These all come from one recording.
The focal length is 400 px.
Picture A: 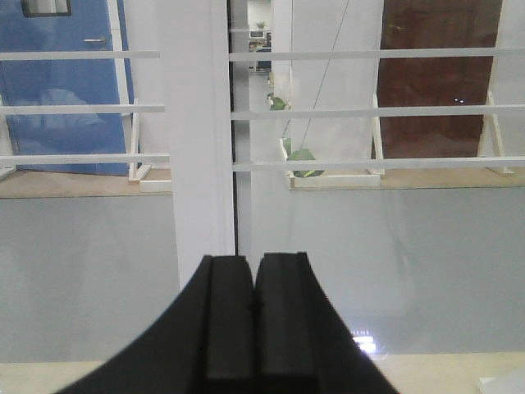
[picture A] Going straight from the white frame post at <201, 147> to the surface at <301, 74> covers 152 millimetres.
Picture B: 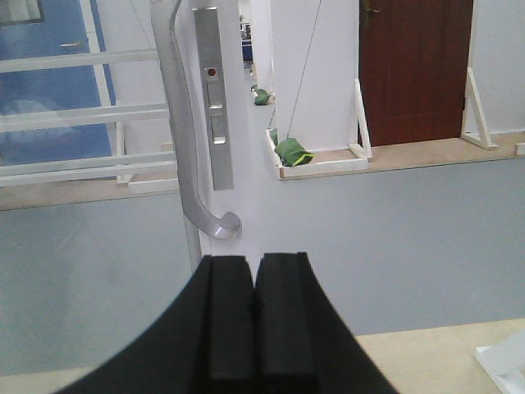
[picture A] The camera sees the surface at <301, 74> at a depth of 489 millimetres.
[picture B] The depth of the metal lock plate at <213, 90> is 490 millimetres.
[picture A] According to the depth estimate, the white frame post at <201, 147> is 504 millimetres from the camera.
